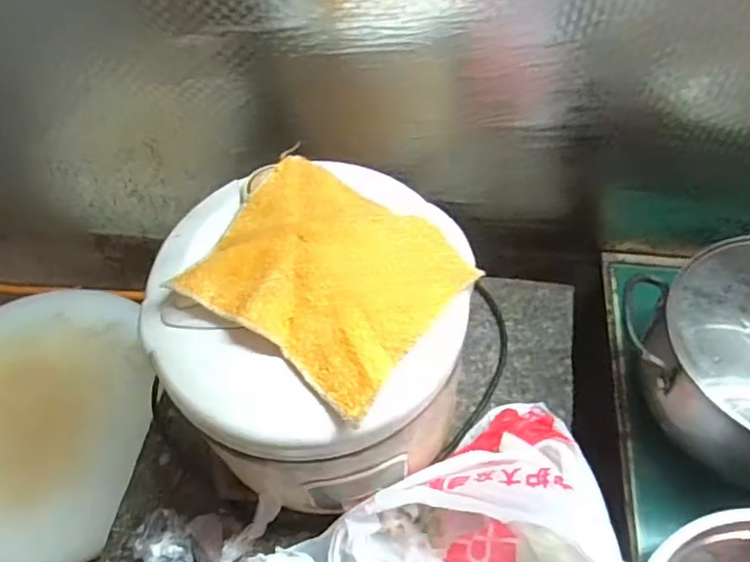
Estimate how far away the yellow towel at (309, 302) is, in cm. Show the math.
Edge pixels: (248, 186), (429, 330)
Physical span ~ 16.8 cm
Span in pixels = sqrt((429 - 248)**2 + (330 - 186)**2) = 231 px
Focal length ~ 600 px
Distance = focal length * physical span / span in pixels = 600 * 16.8 / 231 = 43.6 cm
